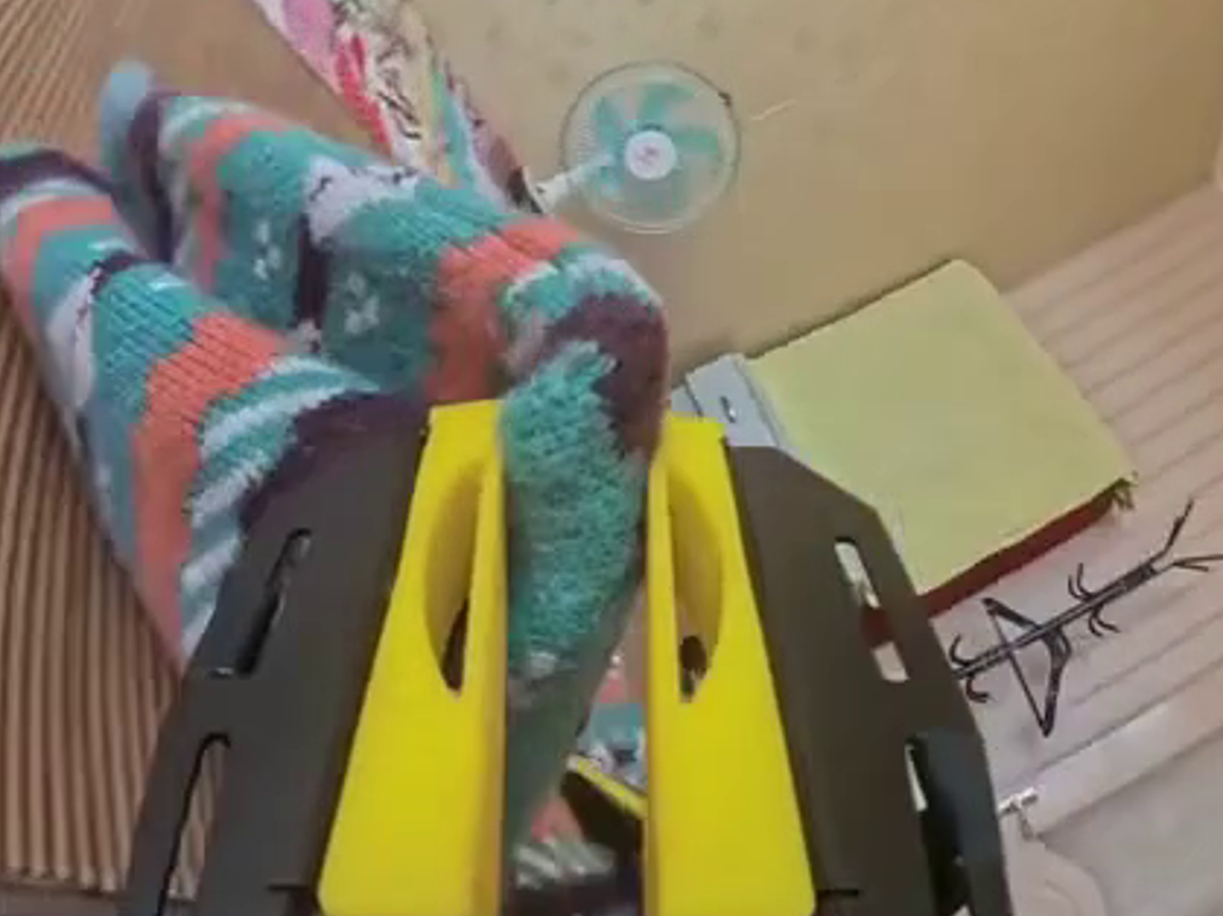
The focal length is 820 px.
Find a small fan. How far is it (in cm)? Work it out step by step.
Position in the image: (649, 141)
Edge pixels: (566, 125), (733, 168)
Size in pixels = sqrt((733 - 566)^2 + (168 - 125)^2) = 172 px
Real size ≈ 43.1 cm
Distance from the camera = focal length * real size / size in pixels = 820 * 43.1 / 172 = 205.5 cm
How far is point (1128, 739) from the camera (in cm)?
256.6
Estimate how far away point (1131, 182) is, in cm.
299.6
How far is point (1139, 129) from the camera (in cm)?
276.5
